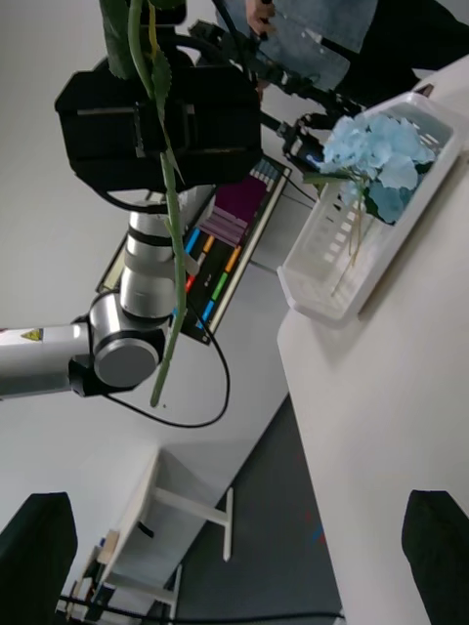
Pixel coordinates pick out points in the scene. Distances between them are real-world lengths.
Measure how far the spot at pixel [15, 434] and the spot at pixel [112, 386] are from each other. approx 2.72 meters
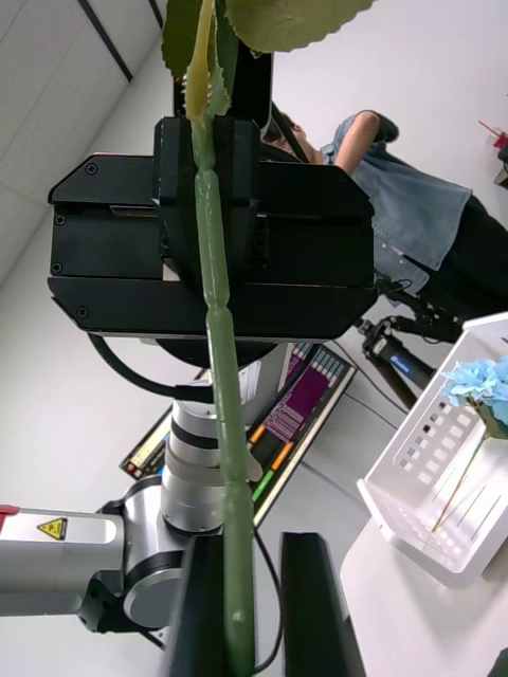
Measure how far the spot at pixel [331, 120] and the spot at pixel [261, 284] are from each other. approx 2.53 meters
